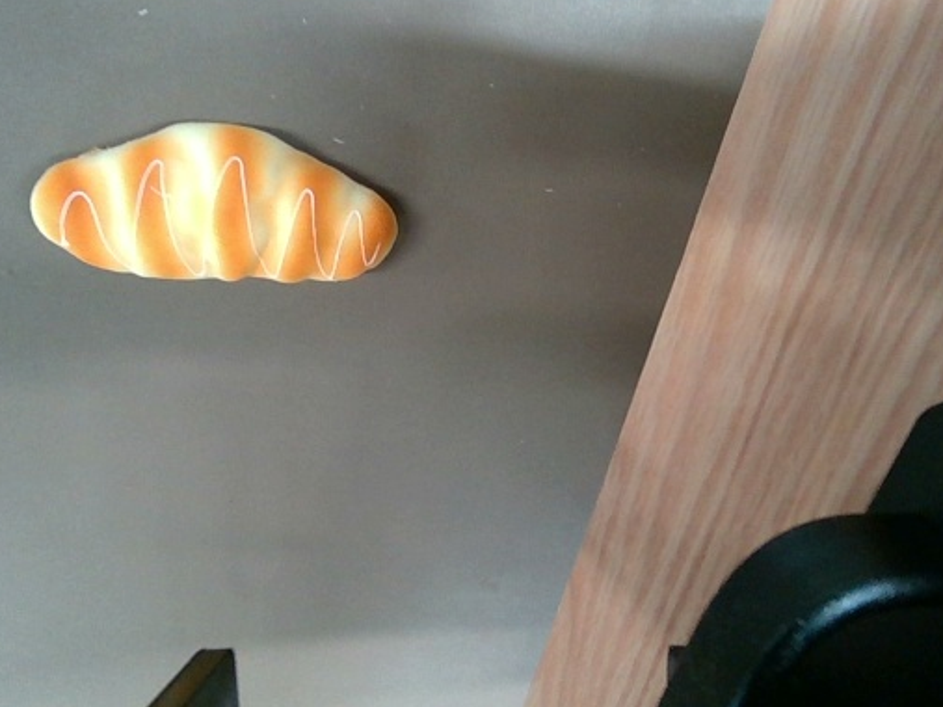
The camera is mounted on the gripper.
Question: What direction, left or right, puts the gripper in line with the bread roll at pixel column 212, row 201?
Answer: Left

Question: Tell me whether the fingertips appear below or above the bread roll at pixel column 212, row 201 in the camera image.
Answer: Below

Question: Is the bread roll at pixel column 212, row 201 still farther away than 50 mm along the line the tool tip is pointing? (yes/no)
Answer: Yes

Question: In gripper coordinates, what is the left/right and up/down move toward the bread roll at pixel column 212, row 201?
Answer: Left by 94 mm, up by 104 mm

